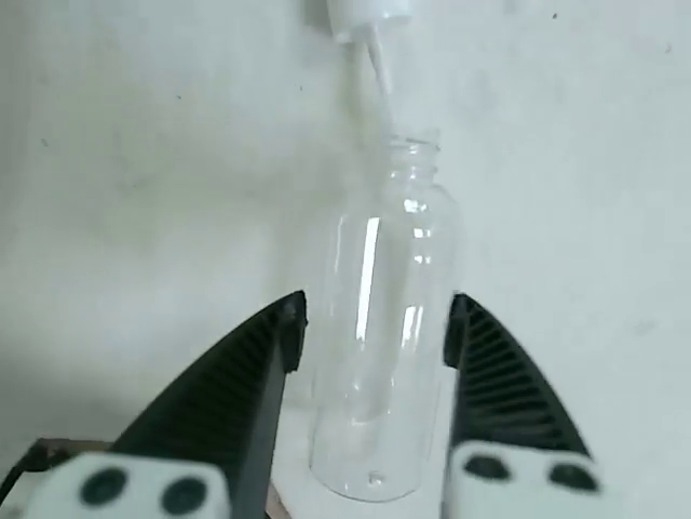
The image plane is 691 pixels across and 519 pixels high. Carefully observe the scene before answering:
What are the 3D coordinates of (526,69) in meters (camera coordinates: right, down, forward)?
(0.057, -0.063, 0.161)

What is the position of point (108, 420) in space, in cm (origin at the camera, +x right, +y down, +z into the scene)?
(-8.7, 5.7, 17.4)

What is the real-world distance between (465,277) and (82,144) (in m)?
0.134

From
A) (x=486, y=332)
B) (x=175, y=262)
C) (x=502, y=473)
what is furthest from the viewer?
(x=175, y=262)

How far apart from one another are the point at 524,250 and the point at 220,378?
0.394 feet

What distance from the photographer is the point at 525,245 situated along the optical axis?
6.94 inches

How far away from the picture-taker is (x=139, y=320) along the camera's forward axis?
0.167 m

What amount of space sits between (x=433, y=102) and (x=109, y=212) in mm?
111

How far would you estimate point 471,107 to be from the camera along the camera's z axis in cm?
16.3

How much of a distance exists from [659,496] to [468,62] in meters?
0.199

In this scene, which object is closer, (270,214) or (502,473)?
(502,473)

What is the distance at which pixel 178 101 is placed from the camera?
0.152 m

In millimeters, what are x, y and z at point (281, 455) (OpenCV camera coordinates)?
(-28, 74, 184)

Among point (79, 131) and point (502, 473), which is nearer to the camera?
point (502, 473)

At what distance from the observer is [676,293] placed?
0.617ft

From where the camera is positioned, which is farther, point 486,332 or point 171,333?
point 171,333

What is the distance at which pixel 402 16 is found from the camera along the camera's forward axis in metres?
0.147

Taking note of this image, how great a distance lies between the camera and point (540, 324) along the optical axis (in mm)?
184

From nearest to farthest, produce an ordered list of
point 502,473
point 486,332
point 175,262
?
point 502,473, point 486,332, point 175,262

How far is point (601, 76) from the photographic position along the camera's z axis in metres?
0.165

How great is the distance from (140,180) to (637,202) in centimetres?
17.2

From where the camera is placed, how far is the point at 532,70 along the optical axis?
0.531 feet

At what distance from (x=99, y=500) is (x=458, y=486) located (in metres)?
0.052
